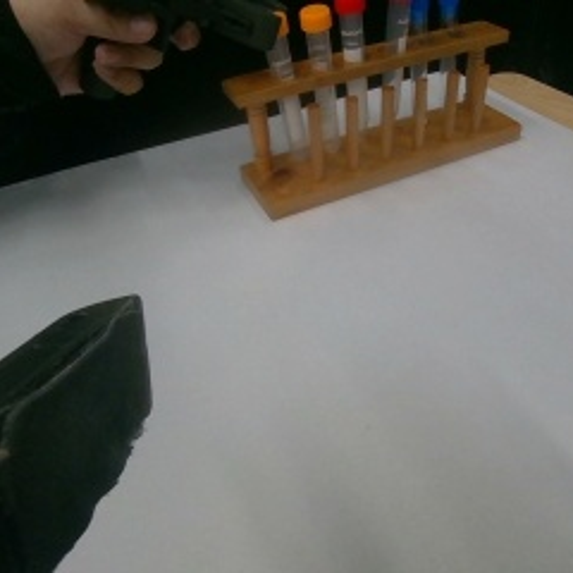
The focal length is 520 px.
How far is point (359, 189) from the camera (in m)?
0.41
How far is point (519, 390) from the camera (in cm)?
26.6
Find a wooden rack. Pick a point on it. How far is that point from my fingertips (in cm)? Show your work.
Where the fingertips would meet: at (388, 326), depth ≈ 11.2 cm
Wooden rack: at (409, 144), depth ≈ 43.0 cm
Forward = object depth − fingertip depth = 43.0 − 11.2 = 31.8 cm
Right of the fingertips ≈ 4.3 cm
Down from the fingertips ≈ -12.7 cm
Distance = √(forward² + right² + down²) = √(31.8² + 4.3² + (-12.7)²) = 34.5 cm
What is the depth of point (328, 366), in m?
0.28
